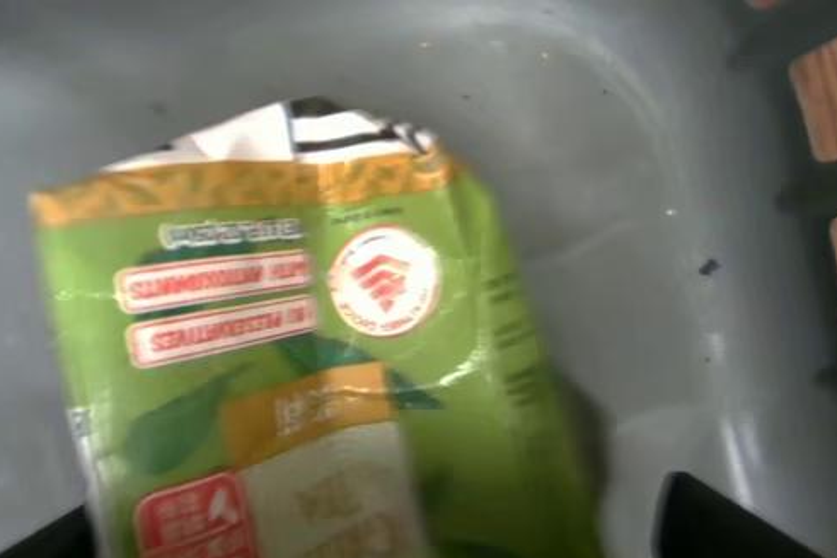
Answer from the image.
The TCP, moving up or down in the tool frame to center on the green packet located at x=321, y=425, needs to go 0.03 meters up.
